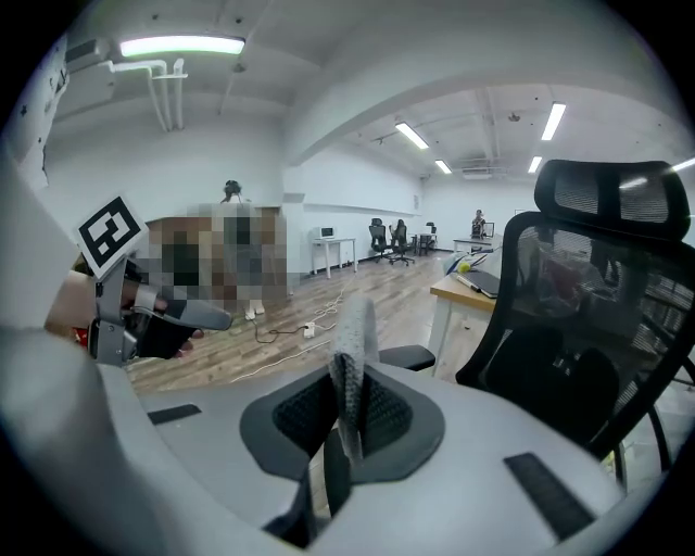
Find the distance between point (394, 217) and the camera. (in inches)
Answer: 200.3 inches
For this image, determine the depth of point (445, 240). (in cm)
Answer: 547.7 centimeters
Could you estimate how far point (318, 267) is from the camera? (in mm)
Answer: 3474 millimeters
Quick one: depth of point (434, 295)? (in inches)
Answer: 86.9 inches
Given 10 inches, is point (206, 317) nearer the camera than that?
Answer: Yes
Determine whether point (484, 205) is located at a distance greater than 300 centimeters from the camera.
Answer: Yes
